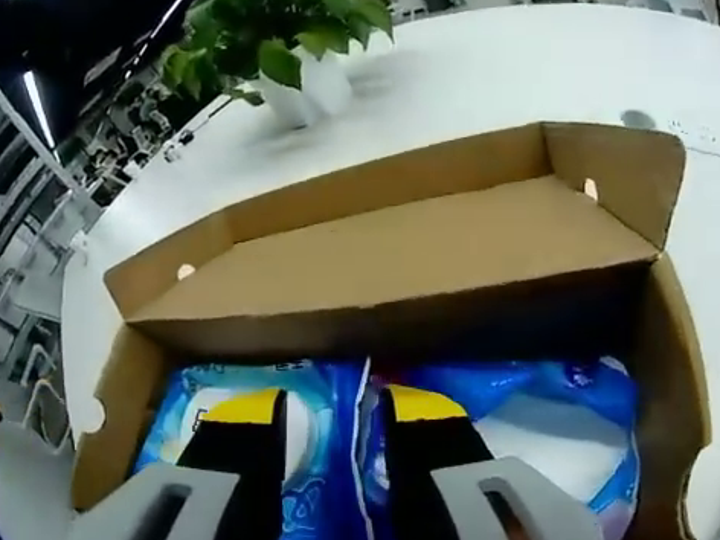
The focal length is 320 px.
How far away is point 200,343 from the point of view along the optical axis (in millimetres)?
177

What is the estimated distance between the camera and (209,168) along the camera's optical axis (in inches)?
23.32

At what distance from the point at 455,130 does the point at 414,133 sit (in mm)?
50

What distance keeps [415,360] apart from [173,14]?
6.313 metres

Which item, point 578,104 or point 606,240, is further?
point 578,104

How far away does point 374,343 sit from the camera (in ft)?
0.428

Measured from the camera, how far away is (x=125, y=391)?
0.550 ft

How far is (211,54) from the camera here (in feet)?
1.068

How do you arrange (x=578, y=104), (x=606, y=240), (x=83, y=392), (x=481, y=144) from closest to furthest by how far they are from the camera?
(x=606, y=240) → (x=481, y=144) → (x=578, y=104) → (x=83, y=392)

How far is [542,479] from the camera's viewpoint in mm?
54

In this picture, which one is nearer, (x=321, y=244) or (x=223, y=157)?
(x=321, y=244)

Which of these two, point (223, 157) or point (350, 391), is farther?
point (223, 157)

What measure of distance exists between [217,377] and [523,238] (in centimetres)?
19.0

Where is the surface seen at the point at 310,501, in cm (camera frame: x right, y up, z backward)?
(-1.9, -10.3, -11.5)

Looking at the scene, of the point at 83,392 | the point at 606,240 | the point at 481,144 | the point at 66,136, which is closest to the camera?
the point at 606,240

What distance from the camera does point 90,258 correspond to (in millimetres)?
722

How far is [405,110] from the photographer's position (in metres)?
0.378

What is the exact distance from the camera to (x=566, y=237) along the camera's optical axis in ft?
0.345

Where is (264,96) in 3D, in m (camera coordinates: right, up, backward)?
(-0.148, 0.276, -0.443)

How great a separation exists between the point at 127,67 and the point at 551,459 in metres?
6.505

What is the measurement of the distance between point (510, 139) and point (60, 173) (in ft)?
7.272

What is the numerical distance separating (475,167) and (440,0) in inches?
175.46

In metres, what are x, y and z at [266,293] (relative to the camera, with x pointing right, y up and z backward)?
(-0.047, -0.012, -0.157)
